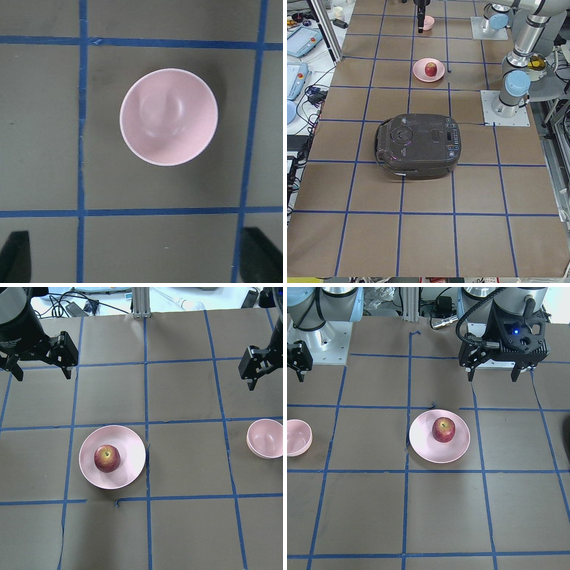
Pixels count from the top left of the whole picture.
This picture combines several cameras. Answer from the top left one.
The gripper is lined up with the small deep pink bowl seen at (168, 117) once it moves 69 millimetres right and 20 millimetres up.
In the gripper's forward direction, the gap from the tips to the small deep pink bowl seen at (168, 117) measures 308 millimetres.
